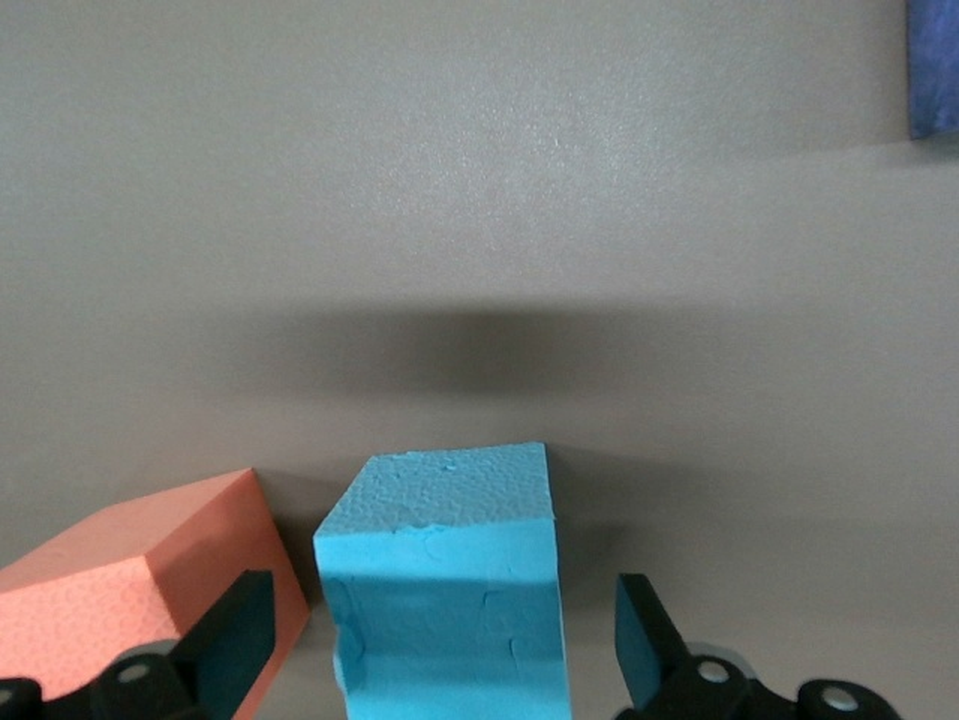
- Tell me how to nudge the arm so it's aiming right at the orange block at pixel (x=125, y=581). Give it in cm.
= 7.8 to the left, then 1.2 up
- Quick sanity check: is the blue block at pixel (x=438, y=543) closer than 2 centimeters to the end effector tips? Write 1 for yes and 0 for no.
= 0
